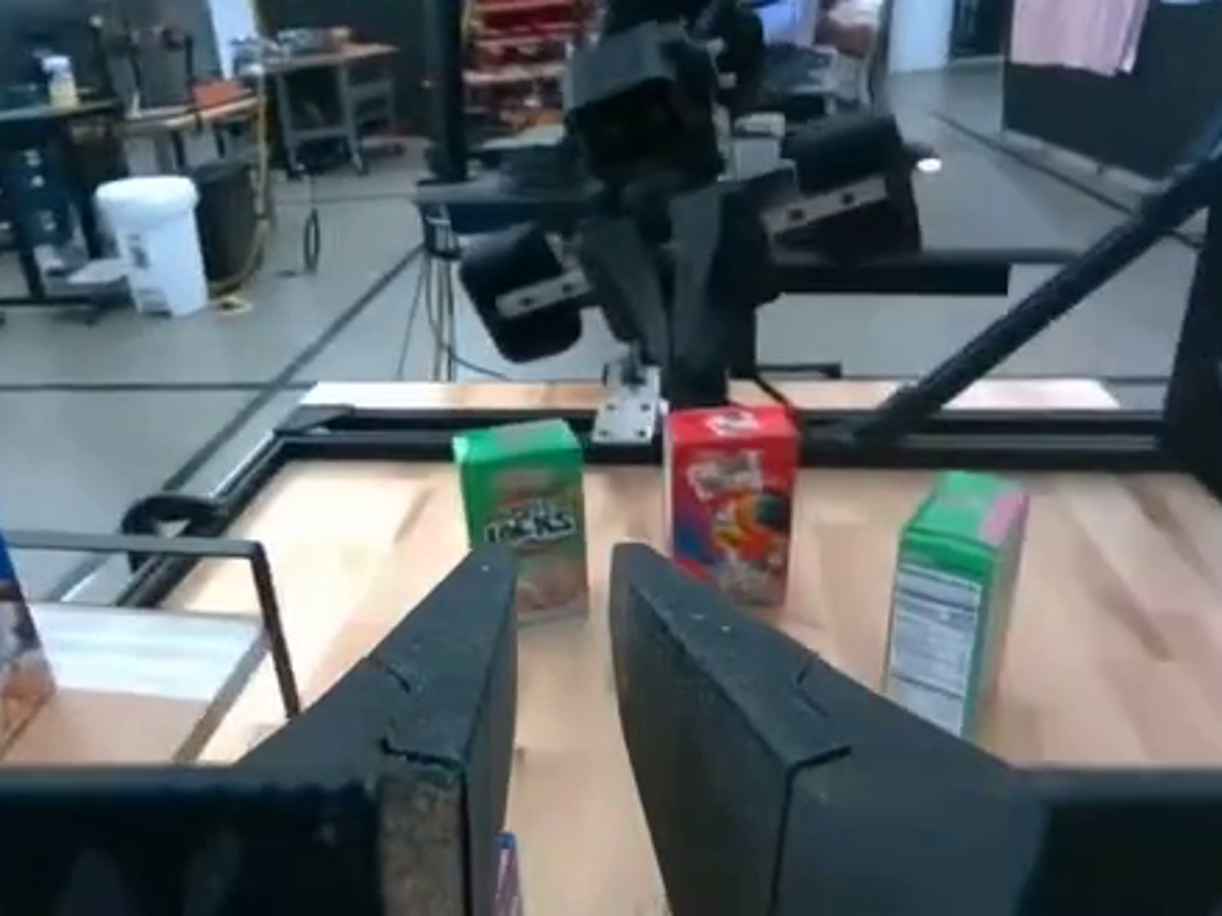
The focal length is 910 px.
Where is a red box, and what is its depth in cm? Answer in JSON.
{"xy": [730, 444], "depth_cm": 52.3}
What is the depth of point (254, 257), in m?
4.784
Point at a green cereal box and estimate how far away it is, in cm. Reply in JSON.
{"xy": [519, 460], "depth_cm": 52.7}
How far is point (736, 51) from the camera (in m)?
0.430
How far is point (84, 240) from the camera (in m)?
4.576
